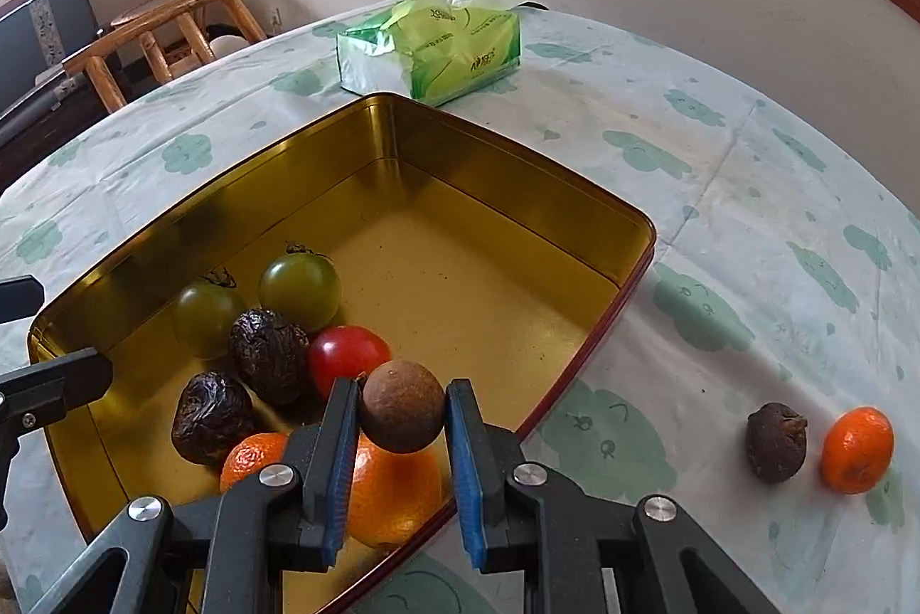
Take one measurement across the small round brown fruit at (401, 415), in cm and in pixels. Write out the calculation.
Real span ≈ 2.4 cm
Endpoints: (400, 453), (403, 360)
Apparent span = sqrt((403 - 400)^2 + (453 - 360)^2) = 93 px
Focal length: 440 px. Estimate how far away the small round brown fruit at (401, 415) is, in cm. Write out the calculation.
Depth = focal length * real span / apparent span = 440 * 2.4 / 93 = 11.4 cm
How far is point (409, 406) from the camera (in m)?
0.105
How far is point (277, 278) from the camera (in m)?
0.180
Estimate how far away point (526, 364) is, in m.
0.179
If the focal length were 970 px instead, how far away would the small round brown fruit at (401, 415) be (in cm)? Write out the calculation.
Depth = focal length * real span / apparent span = 970 * 2.4 / 93 = 25.0 cm
